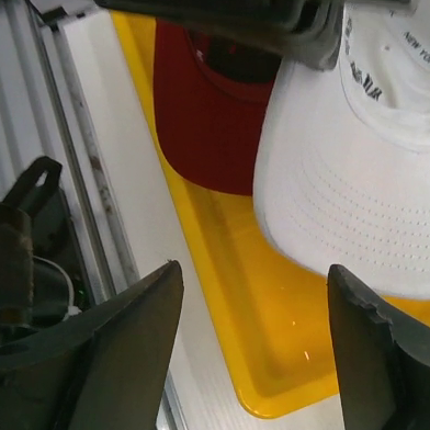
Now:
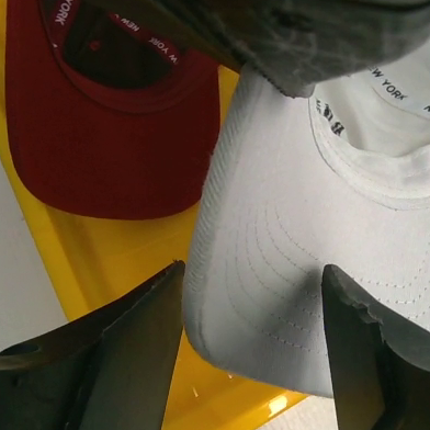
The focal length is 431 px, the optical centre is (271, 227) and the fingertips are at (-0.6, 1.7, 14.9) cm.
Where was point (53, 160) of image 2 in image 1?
[190, 142]
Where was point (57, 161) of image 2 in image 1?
[193, 143]
